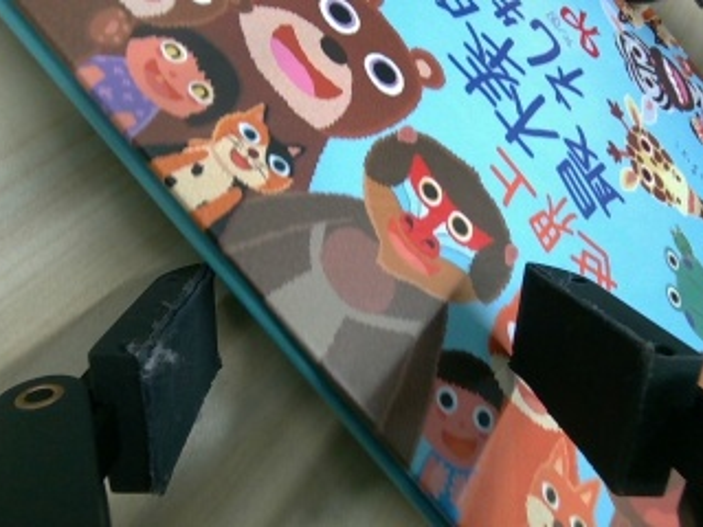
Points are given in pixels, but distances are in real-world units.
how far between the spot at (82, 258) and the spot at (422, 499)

My estimate is 86 millimetres.

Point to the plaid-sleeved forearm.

I can't answer that: there isn't a plaid-sleeved forearm in the photo.

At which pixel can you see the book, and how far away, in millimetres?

(475, 185), 119 millimetres

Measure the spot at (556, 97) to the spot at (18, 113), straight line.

Roughly 161 millimetres in a straight line.

